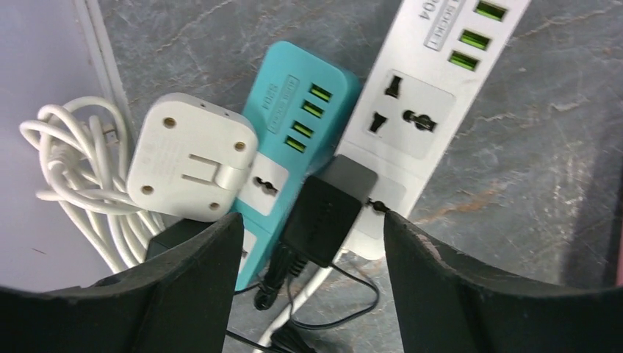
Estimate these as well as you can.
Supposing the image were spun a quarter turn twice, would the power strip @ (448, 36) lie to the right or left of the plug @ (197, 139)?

left

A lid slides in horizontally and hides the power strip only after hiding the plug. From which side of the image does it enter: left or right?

left

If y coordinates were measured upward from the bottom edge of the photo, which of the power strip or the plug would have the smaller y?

the plug

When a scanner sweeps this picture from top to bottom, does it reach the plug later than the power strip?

yes

